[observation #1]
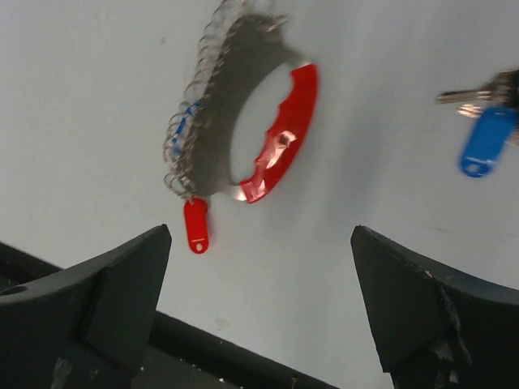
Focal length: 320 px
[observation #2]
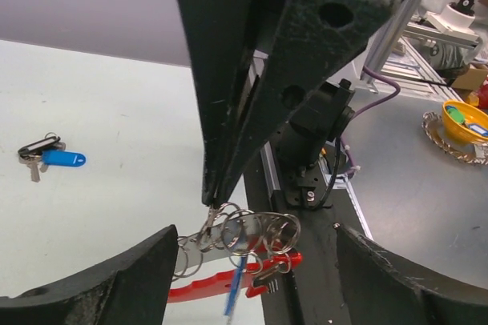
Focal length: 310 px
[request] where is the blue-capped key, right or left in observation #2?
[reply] Left.
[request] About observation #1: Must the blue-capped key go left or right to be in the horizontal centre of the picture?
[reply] Left.
